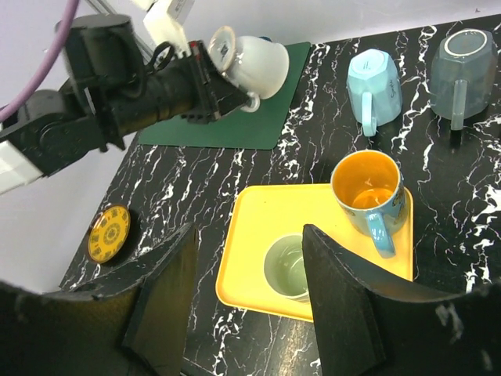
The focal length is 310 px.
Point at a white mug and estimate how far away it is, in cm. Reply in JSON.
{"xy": [253, 63], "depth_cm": 42.8}
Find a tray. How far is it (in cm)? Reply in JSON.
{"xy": [268, 211], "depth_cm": 56.2}
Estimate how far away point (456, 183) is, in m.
0.439
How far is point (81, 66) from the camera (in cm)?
28.2
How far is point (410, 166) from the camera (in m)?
0.481
